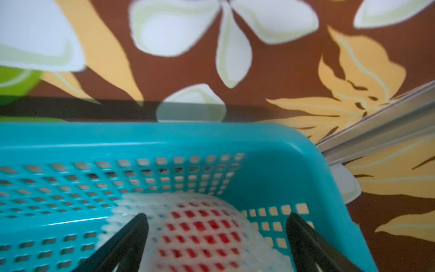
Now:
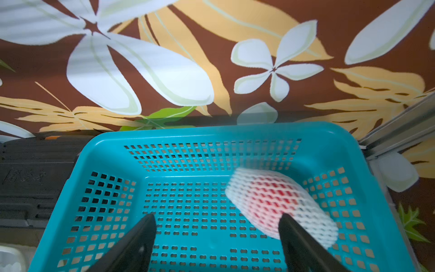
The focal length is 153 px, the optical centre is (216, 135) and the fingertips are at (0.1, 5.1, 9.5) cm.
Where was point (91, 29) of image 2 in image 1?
out of view
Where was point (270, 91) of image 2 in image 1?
[217, 61]
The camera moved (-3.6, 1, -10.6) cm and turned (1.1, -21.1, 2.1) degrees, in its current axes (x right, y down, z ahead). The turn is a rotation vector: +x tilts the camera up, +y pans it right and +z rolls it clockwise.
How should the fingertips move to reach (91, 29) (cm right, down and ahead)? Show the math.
Match in image 1: out of view, so can't triangulate
Depth ≈ 13.9 cm
Right of the camera ≈ -11.4 cm
Down from the camera ≈ -9.0 cm
Offset = (right, down, depth) − fingertips = (-11.4, -9.0, 13.9) − (0.1, 5.1, 9.5) = (-11.5, -14.1, 4.4) cm
Between the fingers? no
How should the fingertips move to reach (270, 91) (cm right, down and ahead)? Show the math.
Match in image 1: (217, 61)
Lens distortion: small
Without the rotation = (217, 61) rotated by (-1.1, 21.1, -2.1) degrees = (273, 58)
Disparity in y = 58 − 91 = -33 px
Pixels from centre = 58 − 135 = -77 px
Depth = (focal length × move down − pixels from centre × move ahead) ÷ disparity = (153 × 1 − (-77) × (-10.6)) ÷ (-33) = (153 − 816.2) ÷ (-33) = -663.2 ÷ (-33) = 20.1 cm
Right of the camera ≈ 7.1 cm
Down from the camera ≈ -5.3 cm
Offset = (right, down, depth) − fingertips = (7.1, -5.3, 20.1) − (0.1, 5.1, 9.5) = (7.0, -10.4, 10.6) cm
Between the fingers? no
